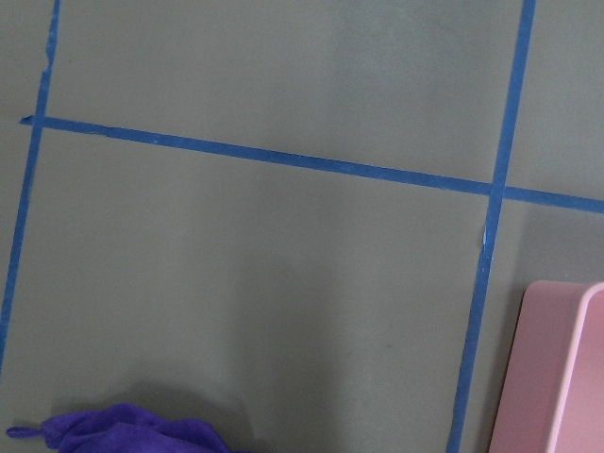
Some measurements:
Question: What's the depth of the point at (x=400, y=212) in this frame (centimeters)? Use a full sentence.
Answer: Along the camera's viewing axis, the point at (x=400, y=212) is 35.5 centimeters out.

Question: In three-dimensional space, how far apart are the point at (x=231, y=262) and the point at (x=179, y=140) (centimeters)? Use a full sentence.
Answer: The actual distance between the point at (x=231, y=262) and the point at (x=179, y=140) is close to 11.5 centimeters.

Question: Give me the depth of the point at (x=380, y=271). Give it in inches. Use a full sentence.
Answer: The point at (x=380, y=271) sits 14.0 inches from the camera.

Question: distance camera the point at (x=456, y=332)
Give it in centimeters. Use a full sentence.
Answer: From the lens, the point at (x=456, y=332) is about 34.9 centimeters away.

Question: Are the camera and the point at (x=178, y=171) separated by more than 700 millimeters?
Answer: no

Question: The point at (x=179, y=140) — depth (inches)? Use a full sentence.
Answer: The point at (x=179, y=140) appears at a camera distance of 14.8 inches.

